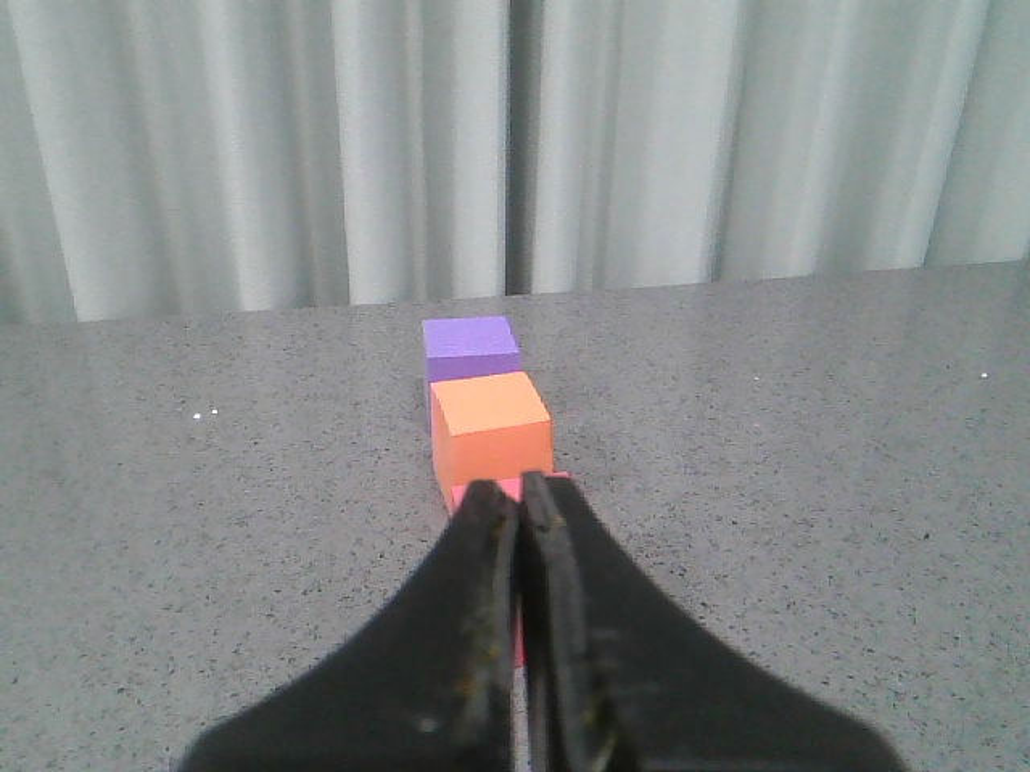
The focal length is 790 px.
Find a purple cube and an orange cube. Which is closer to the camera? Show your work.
Purple cube: at (473, 346), depth ≈ 52.5 cm
Orange cube: at (491, 418), depth ≈ 43.9 cm
Comparison: 43.9 < 52.5
Closer to the camera: orange cube
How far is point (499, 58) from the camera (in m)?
0.666
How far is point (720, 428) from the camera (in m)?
0.549
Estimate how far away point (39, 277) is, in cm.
69.2
